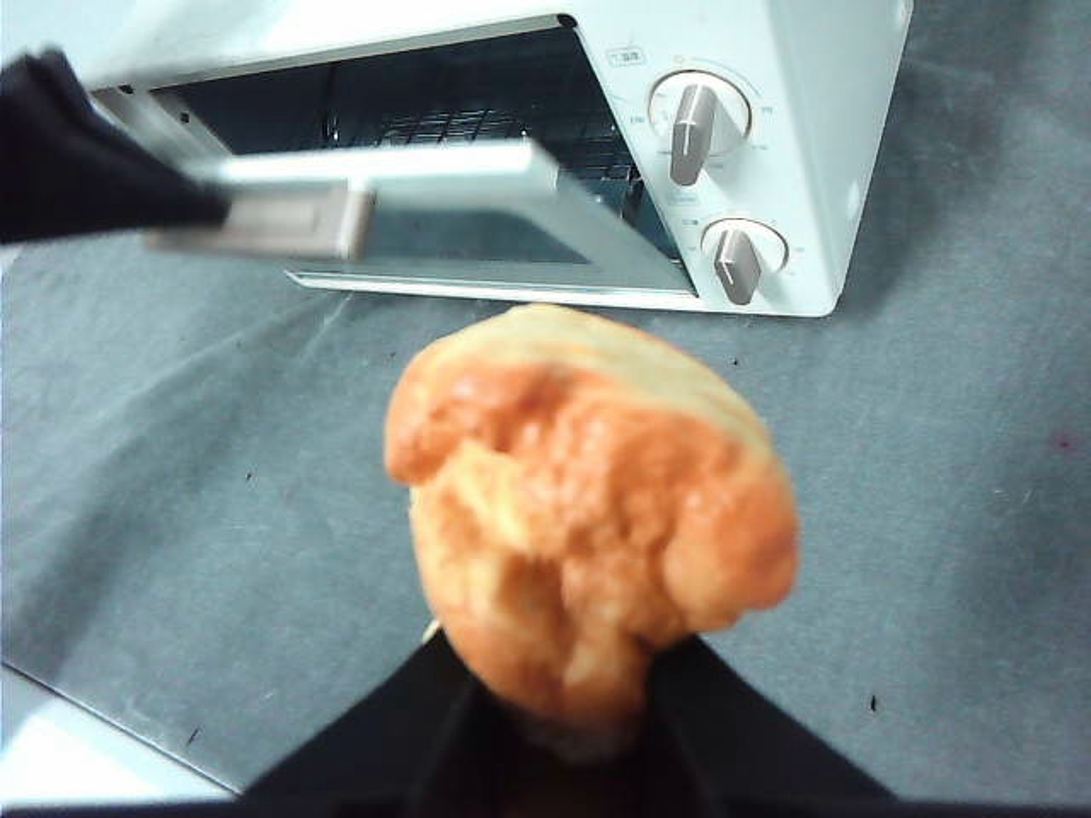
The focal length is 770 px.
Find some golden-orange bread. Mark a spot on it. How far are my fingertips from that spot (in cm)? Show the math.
Where the fingertips would meet: at (565, 590), depth ~ 12.3 cm
Golden-orange bread: at (588, 513), depth ~ 7.9 cm
Forward = object depth - fingertip depth = 7.9 - 12.3 = -4.4 cm
Right of the fingertips ~ 0.2 cm
Down from the fingertips ~ -1.9 cm
Total distance = sqrt(forward**2 + right**2 + down**2) = sqrt((-4.4)**2 + 0.2**2 + (-1.9)**2) = 4.8 cm
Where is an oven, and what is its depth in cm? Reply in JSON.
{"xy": [819, 103], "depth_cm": 27.7}
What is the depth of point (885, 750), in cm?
28.7
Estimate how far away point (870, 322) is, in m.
0.372
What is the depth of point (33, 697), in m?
0.480
